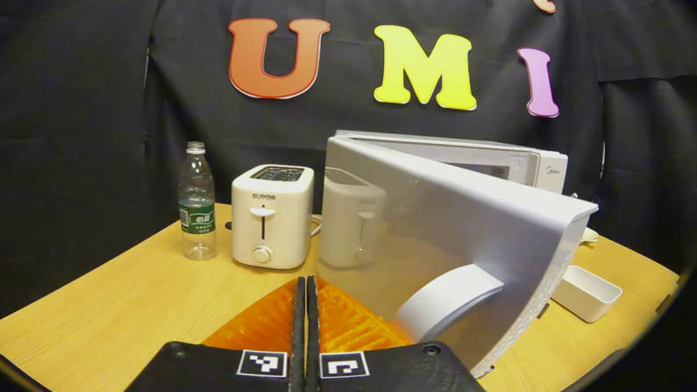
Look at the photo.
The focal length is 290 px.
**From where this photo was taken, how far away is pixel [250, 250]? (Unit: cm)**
That's 39.7 cm.

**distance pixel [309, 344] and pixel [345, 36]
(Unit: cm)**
The distance is about 83.0 cm.

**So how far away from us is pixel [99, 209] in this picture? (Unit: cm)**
52.1 cm.

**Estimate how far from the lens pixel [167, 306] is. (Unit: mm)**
Close to 279 mm.

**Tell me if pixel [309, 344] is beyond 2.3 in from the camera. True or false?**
true

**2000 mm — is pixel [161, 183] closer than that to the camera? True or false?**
true

